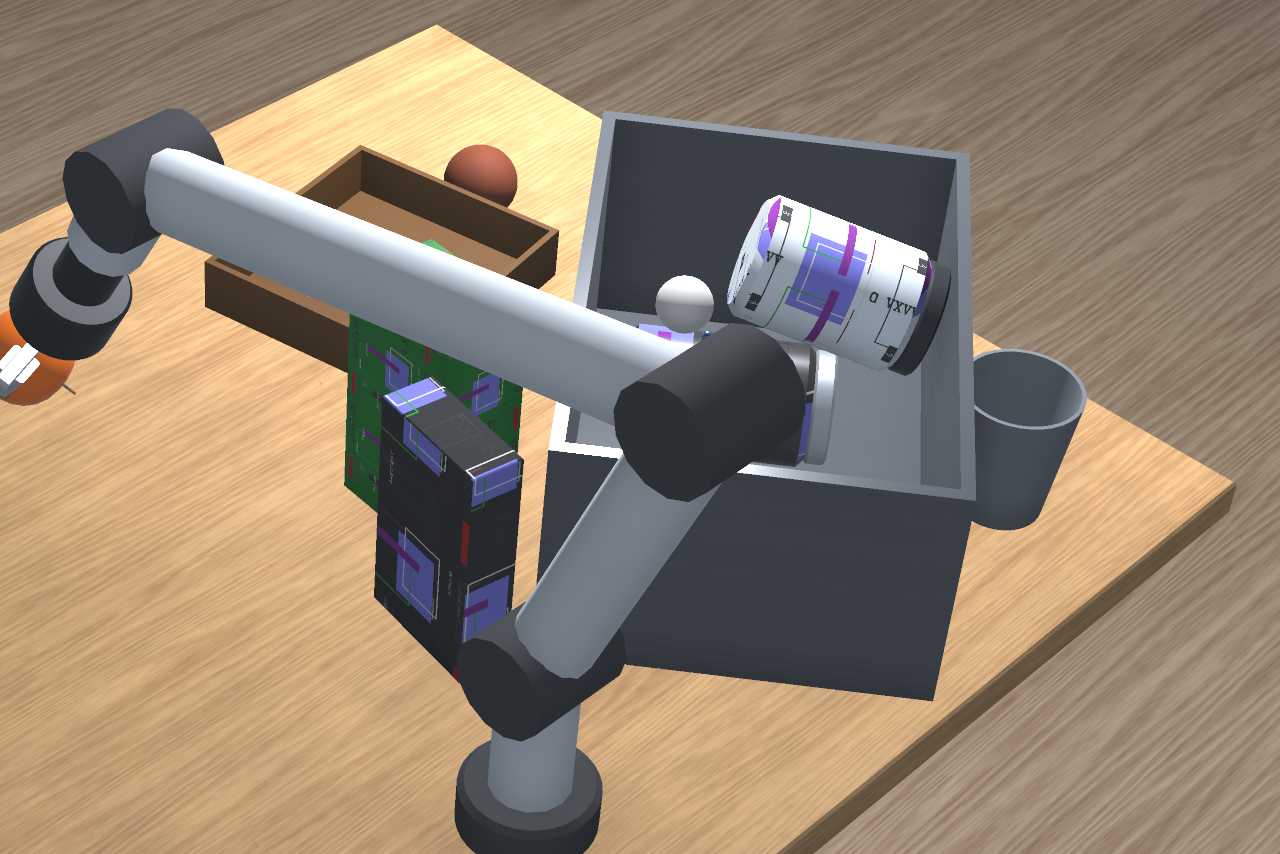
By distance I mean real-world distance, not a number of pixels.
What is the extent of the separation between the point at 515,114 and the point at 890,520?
0.702 metres

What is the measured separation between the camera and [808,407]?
6.413 ft

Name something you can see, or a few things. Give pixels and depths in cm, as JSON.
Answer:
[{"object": "box", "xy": [444, 519], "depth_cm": 175.8}]

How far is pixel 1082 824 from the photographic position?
270.0 cm

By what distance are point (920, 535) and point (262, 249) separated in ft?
1.438

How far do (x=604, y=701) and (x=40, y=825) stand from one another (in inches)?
14.08

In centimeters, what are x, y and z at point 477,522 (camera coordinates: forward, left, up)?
(173.8, 9.8, -5.8)

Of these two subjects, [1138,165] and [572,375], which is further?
[1138,165]

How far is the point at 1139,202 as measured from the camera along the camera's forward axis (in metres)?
3.520

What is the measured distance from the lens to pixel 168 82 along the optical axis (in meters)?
3.534

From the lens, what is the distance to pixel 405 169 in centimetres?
218.4

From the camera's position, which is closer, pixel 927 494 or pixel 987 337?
pixel 927 494

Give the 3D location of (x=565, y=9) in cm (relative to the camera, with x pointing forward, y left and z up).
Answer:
(375.0, 9.7, 54.4)

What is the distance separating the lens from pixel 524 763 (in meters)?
1.667

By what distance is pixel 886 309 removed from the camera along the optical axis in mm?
1933

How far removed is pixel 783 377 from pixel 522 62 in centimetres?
225.3

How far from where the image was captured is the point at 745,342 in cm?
144.5

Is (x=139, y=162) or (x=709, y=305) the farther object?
(x=709, y=305)
